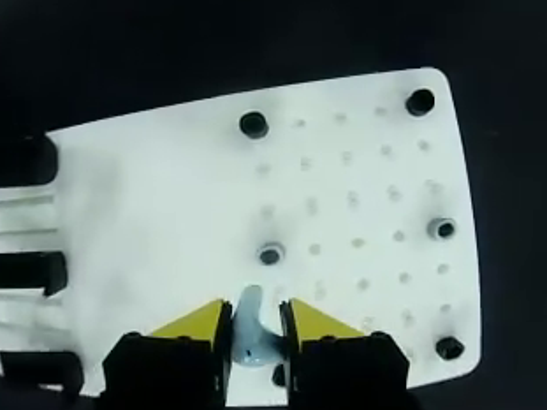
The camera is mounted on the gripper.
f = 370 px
Relative to the camera, the point at x=254, y=256 sits at a depth of 173 mm.
The distance between the lens and the point at x=503, y=208 is 167 mm.
Seen from the camera, the point at x=350, y=187 lies at a depth of 170 mm.
The camera's distance to the point at x=116, y=25 comes out to 192 mm.
In camera coordinates, the point at x=482, y=111 has a depth of 169 mm.
The direct distance between the point at x=116, y=25 and the point at x=122, y=143 works out to 78 mm.
Seen from the camera, the point at x=122, y=143 lies at a depth of 182 mm.
